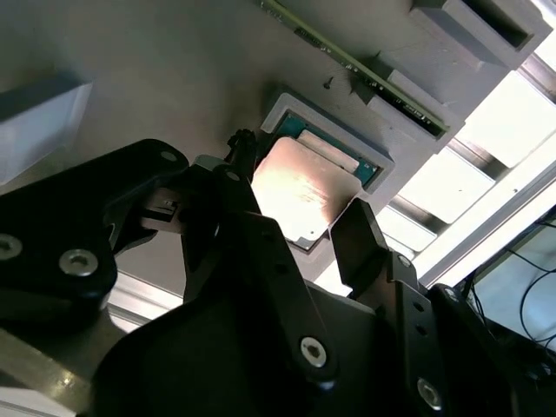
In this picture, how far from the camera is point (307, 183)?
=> About 147 millimeters.
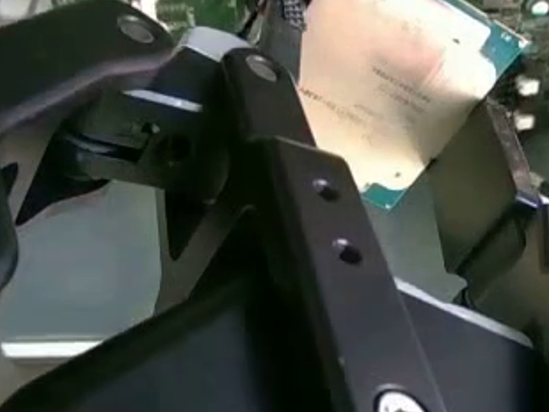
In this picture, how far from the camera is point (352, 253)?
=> About 84 millimeters.
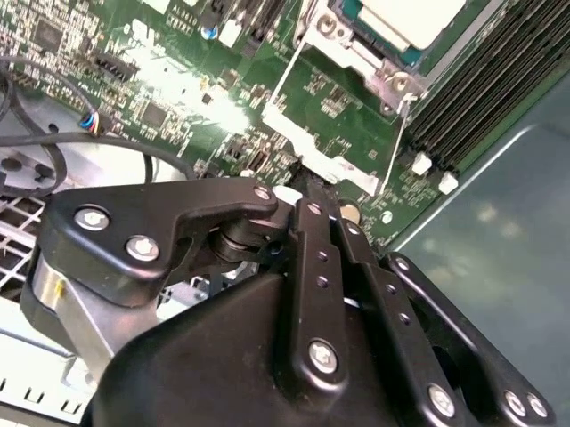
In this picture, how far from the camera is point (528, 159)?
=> About 174 millimeters.
